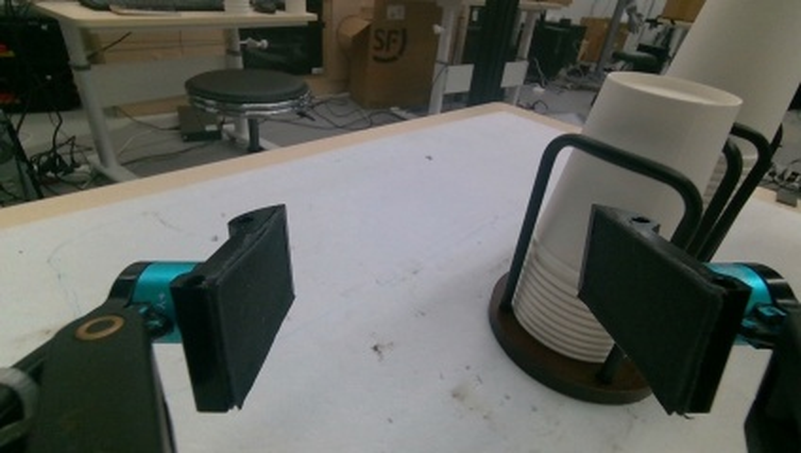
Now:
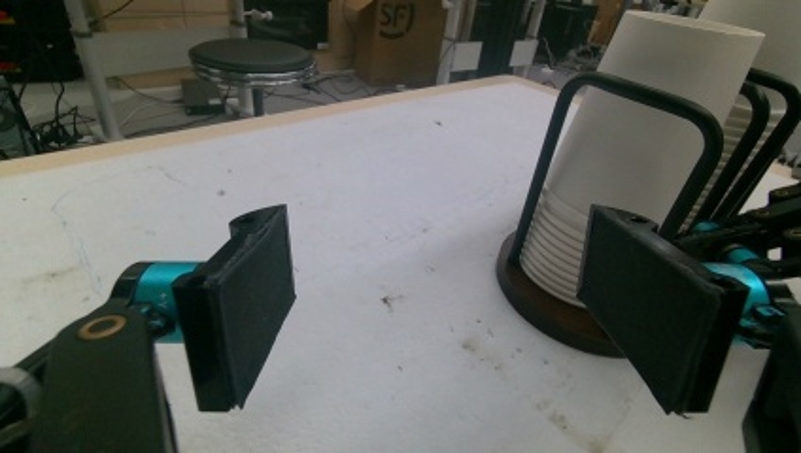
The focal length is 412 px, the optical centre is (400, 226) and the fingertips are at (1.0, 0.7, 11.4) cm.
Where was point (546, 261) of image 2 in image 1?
[540, 313]
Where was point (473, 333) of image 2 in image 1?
[462, 380]
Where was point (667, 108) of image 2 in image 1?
[648, 173]
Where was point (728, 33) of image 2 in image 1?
[706, 102]
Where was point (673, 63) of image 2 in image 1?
[654, 129]
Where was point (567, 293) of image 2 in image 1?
[561, 345]
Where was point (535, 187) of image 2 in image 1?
[525, 234]
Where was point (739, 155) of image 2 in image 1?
[717, 205]
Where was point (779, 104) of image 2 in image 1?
[750, 151]
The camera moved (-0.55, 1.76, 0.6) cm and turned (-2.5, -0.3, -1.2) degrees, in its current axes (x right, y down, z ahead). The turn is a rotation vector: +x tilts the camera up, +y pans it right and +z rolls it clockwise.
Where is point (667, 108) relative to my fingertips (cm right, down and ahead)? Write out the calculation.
Match in image 1: (648, 173)
Lens distortion: small
Corrected for the turn = (648, 173) rotated by (2.5, 0.3, 1.2) degrees = (654, 160)
Disparity in y = 160 - 108 = 52 px
Pixels from centre = 160 - 226 = -66 px
Depth = (focal length * move down - pixels from centre * move ahead) / disparity = (412 * 1.76 - (-66) * 0.6) / 52 = (725.12 - (-39.6)) / 52 = 764.72 / 52 = 14.7 cm
Right of the camera = (x - centre x) * depth / focal length = (667 - 400) * 14.7 / 412 = 9.5 cm
Down from the camera = (y - centre y) * depth / focal length = (108 - 226) * 14.7 / 412 = -4.2 cm
Offset = (right, down, depth) - fingertips = (9.5, -4.2, 14.7) - (1.0, 0.7, 11.4) = (8.5, -4.9, 3.3) cm
Between the fingers? no
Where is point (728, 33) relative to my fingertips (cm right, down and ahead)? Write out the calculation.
Match in image 1: (706, 102)
Lens distortion: small
Corrected for the turn = (706, 102) rotated by (2.5, 0.3, 1.2) degrees = (716, 88)
Disparity in y = 88 - 33 = 55 px
Pixels from centre = 88 - 226 = -138 px
Depth = (focal length * move down - pixels from centre * move ahead) / disparity = (412 * 1.76 - (-138) * 0.6) / 55 = (725.12 - (-82.8)) / 55 = 807.92 / 55 = 14.7 cm
Right of the camera = (x - centre x) * depth / focal length = (728 - 400) * 14.7 / 412 = 11.7 cm
Down from the camera = (y - centre y) * depth / focal length = (33 - 226) * 14.7 / 412 = -6.9 cm
Offset = (right, down, depth) - fingertips = (11.7, -6.9, 14.7) - (1.0, 0.7, 11.4) = (10.7, -7.6, 3.3) cm
Between the fingers? no
